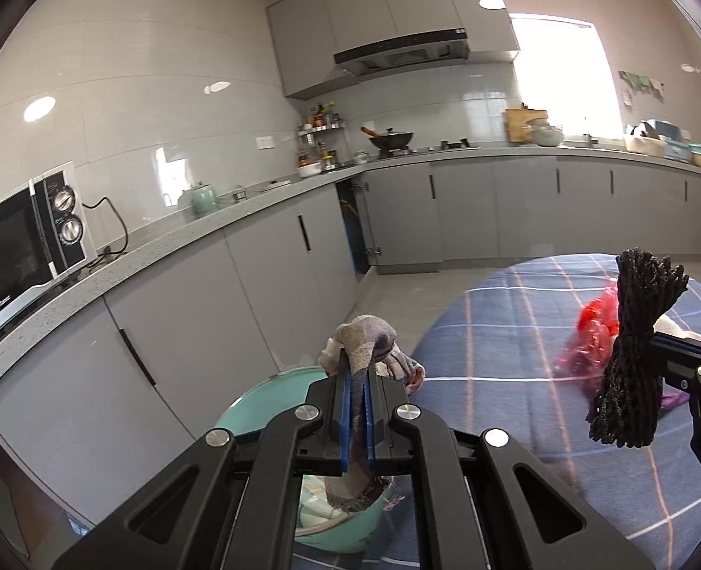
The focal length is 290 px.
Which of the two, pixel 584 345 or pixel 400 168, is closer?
pixel 584 345

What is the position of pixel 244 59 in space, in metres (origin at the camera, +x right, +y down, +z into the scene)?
(-0.751, -1.583, 1.439)

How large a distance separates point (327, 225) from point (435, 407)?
1.182 metres

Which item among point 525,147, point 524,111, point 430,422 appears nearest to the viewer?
point 430,422

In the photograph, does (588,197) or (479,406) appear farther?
(588,197)

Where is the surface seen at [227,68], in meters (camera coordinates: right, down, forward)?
(-0.801, -1.406, 1.327)

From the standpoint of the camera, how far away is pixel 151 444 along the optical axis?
47.5 cm

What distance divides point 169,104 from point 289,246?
3.413 feet

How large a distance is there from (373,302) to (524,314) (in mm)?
1423

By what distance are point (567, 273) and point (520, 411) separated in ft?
1.028

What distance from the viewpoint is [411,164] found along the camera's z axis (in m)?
1.644

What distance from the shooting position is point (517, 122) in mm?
1616

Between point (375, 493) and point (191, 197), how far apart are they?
4.963 feet

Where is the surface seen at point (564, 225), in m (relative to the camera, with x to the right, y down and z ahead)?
(1.387, -0.388, 1.445)

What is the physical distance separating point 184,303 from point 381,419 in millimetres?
695

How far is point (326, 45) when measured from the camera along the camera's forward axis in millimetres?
1595

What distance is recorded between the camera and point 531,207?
1.486 m

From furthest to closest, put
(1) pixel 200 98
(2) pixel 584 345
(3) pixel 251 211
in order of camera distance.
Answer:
1. (1) pixel 200 98
2. (3) pixel 251 211
3. (2) pixel 584 345

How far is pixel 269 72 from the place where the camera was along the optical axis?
5.586 feet

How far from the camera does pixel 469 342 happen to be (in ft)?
1.031

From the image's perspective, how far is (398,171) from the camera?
1.693 meters

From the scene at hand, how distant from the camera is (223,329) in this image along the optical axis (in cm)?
75.0

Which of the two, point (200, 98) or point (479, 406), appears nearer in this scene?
point (479, 406)
